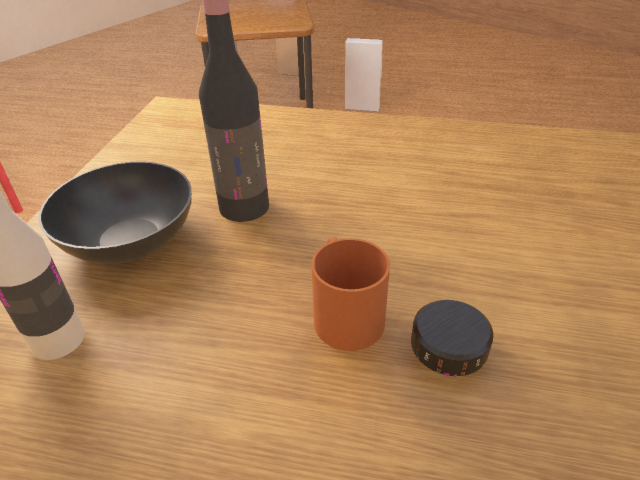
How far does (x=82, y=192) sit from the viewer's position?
2.501 ft

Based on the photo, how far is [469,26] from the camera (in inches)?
128.97

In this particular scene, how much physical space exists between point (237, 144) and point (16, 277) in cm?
30.5

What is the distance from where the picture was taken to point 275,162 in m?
0.90

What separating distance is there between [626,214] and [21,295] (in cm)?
78.5

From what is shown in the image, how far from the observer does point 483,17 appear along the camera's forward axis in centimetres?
327.1

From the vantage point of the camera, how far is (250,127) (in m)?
0.69

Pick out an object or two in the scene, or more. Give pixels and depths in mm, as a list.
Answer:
- mug [350,308]: 546 mm
- can [451,337]: 557 mm

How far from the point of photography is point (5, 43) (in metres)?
2.97

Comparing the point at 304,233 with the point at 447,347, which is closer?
the point at 447,347

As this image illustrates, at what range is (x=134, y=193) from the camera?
2.598ft

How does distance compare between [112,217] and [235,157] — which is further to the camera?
[112,217]

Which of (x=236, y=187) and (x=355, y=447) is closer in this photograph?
(x=355, y=447)

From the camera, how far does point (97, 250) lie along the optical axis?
0.64 m

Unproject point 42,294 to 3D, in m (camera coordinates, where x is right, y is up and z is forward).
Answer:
(-0.282, -0.055, 0.538)

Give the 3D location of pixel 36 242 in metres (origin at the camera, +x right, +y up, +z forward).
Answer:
(-0.279, -0.002, 0.520)

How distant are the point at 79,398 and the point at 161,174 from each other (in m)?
0.35

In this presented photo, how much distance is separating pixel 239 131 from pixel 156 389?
0.33 meters
